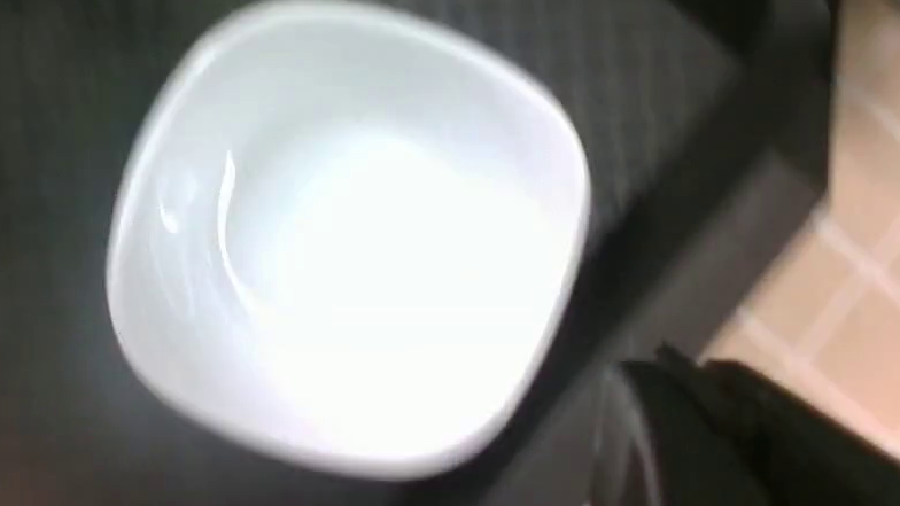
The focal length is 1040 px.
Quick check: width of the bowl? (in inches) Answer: about 5.2 in
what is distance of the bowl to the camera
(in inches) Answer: about 12.1 in
